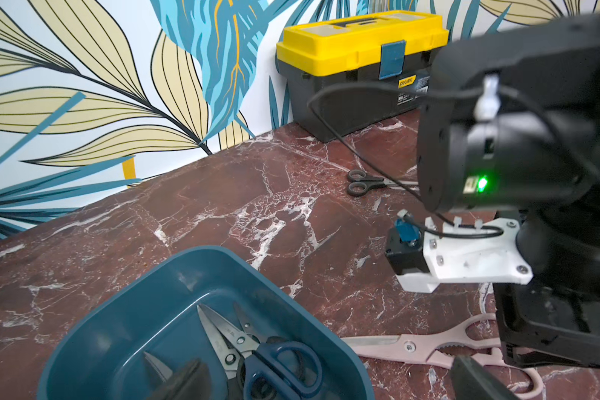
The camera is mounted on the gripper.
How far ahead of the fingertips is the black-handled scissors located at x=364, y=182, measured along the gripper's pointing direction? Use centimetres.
36.2 centimetres forward.

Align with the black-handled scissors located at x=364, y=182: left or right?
Going by the photo, right.

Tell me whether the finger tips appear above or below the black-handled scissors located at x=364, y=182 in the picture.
In the picture, the finger tips are below the black-handled scissors located at x=364, y=182.

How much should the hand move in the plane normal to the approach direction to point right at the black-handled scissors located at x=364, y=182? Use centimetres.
The gripper should go 6.1 centimetres right and 5.3 centimetres down.

